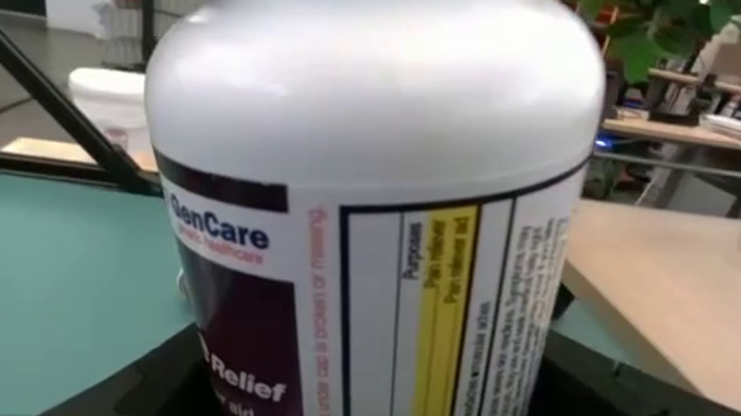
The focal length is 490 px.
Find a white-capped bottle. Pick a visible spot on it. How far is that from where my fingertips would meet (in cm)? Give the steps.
Where the fingertips would meet: at (354, 318), depth ≈ 10.9 cm
White-capped bottle: at (376, 90), depth ≈ 4.9 cm
Ahead = object depth - fingertip depth = 4.9 - 10.9 = -6.0 cm
Right of the fingertips ≈ -0.4 cm
Down from the fingertips ≈ -3.3 cm
Distance = √(ahead² + right² + down²) = √((-6.0)² + (-0.4)² + (-3.3)²) = 6.9 cm
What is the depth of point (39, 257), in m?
0.422
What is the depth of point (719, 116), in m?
2.495
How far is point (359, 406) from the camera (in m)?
0.065
